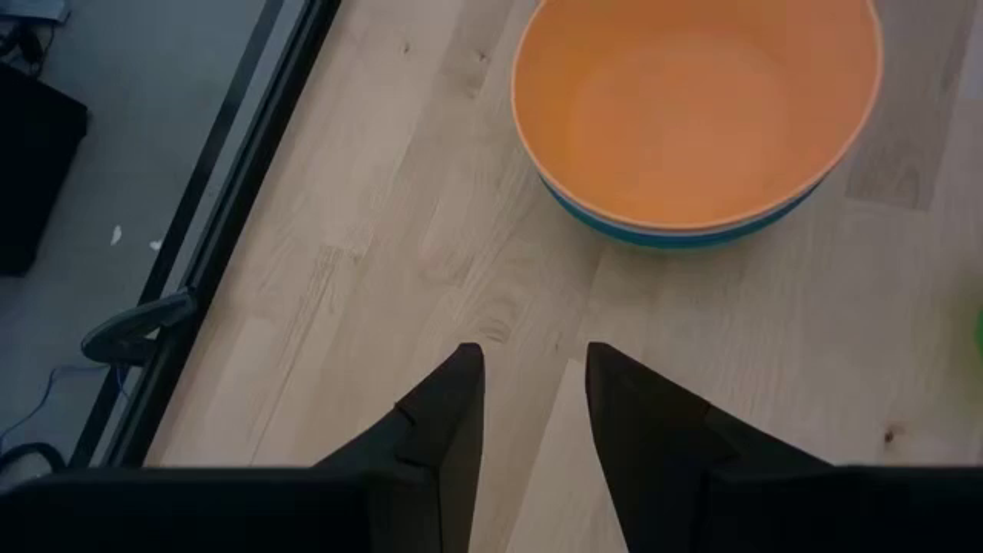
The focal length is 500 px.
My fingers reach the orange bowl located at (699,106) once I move 10.3 cm right, 5.2 cm up and 19.6 cm forward.
